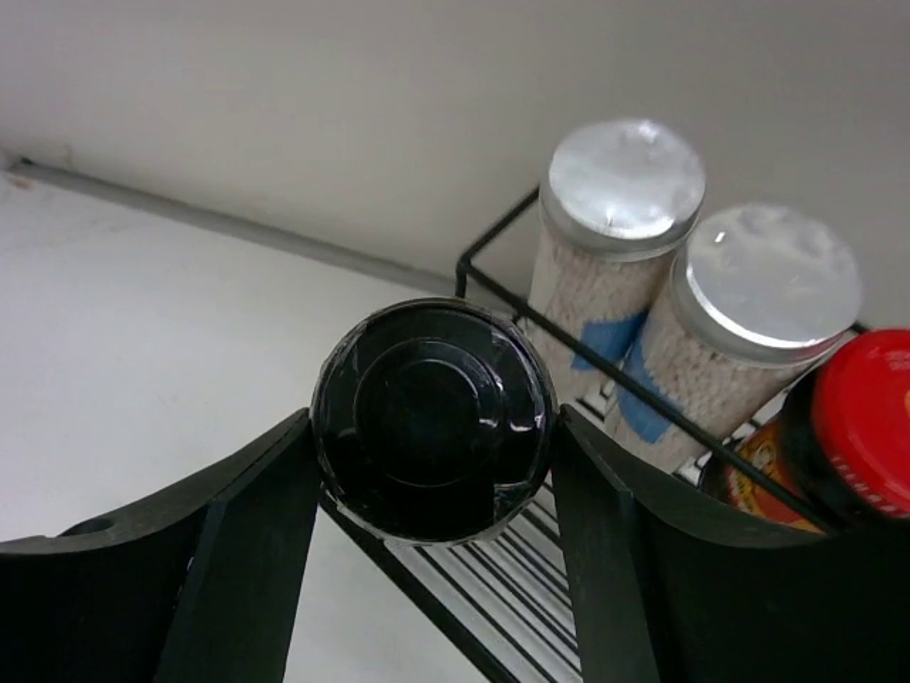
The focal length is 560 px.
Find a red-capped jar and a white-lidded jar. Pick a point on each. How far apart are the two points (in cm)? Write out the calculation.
Red-capped jar: pixel (835, 447), depth ≈ 17.3 cm
White-lidded jar: pixel (623, 184), depth ≈ 19.9 cm
Difference across the image ≈ 10.6 cm
Depth difference = 19.9 − 17.3 = 2.6 cm
Distance = √(difference across the image² + depth difference²) = √(10.6² + 2.6²) = 10.9 cm
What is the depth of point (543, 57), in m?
0.32
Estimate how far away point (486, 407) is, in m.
0.12
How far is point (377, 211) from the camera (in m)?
0.50
